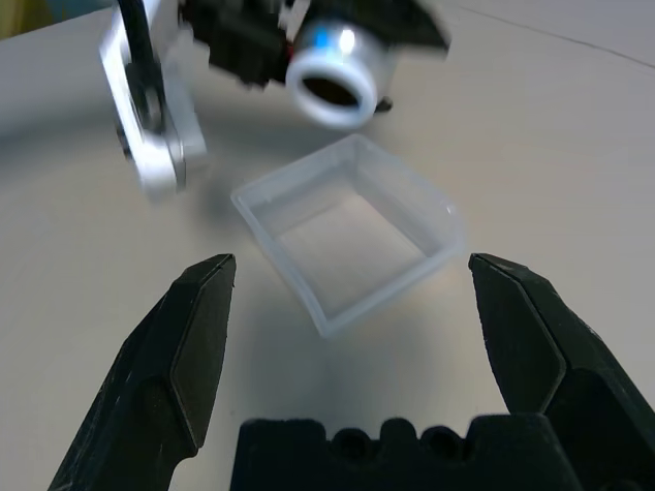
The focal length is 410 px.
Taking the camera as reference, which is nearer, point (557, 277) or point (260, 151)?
point (557, 277)

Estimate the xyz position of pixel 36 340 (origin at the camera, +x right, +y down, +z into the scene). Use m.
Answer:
(-0.179, 0.058, 0.245)

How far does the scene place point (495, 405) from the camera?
0.20m

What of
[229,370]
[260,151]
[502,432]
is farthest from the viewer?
[260,151]

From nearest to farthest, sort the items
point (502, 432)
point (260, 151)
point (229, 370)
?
1. point (502, 432)
2. point (229, 370)
3. point (260, 151)

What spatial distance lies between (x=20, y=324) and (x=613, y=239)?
1.241 ft

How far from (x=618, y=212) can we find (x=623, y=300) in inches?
2.75

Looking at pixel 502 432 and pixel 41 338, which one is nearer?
pixel 502 432

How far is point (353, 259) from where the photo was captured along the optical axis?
0.874 ft

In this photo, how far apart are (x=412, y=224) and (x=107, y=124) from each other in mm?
331

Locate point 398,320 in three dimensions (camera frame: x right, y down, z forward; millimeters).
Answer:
(40, 43, 236)

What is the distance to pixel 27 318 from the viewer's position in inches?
10.10

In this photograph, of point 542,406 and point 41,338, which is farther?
point 41,338

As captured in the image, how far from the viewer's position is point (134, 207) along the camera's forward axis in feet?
1.05

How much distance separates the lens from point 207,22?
0.646 ft

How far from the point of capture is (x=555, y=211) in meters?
0.28

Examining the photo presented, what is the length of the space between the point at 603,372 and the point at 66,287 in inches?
11.92

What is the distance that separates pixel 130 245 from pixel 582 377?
11.48 inches

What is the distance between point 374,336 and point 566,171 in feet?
0.63

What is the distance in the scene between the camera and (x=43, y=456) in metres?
0.20

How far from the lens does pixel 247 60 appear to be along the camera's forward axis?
0.21m

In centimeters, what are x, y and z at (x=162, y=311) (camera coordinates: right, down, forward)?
(-3.6, 1.4, 8.8)

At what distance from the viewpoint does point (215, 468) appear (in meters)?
0.19
